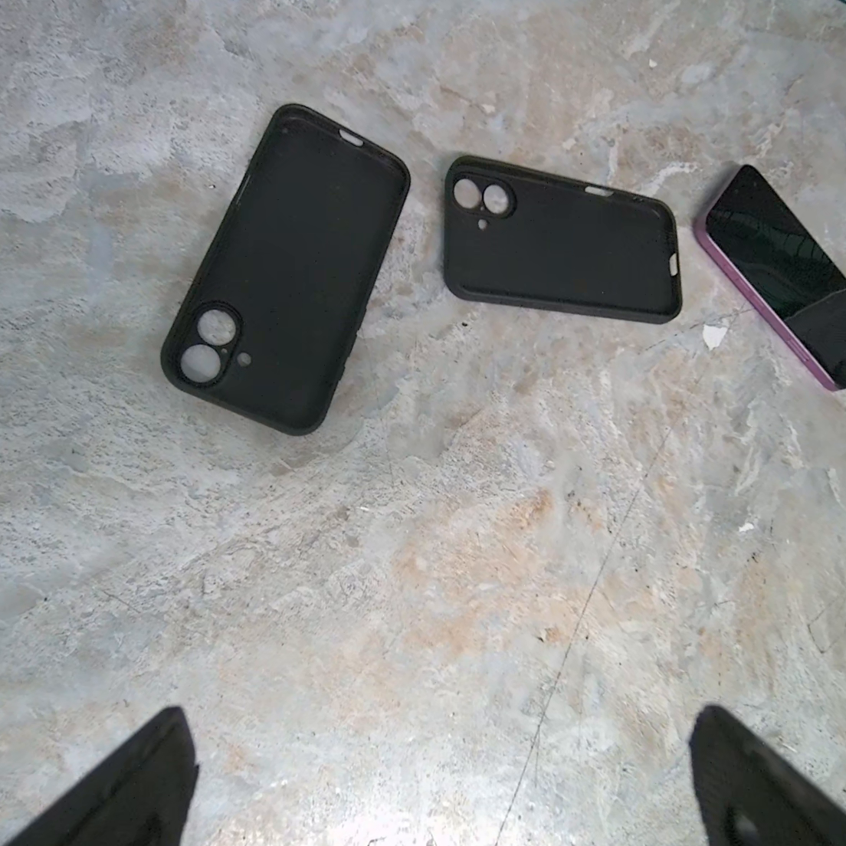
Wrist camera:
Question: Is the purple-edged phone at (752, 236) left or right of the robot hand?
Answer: Right.

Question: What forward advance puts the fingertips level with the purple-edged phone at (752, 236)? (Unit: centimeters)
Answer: ~29.3cm.

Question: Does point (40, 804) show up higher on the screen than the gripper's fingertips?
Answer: No.

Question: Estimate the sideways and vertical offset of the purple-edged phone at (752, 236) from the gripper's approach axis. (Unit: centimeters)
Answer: Right 21.0cm, up 4.6cm.

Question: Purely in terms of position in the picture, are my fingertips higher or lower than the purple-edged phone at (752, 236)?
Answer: Lower.

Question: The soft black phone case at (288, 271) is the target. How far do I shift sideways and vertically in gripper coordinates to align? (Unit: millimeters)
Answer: Left 70mm, up 42mm.

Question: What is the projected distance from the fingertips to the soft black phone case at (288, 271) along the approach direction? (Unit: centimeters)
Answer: ~19.8cm.

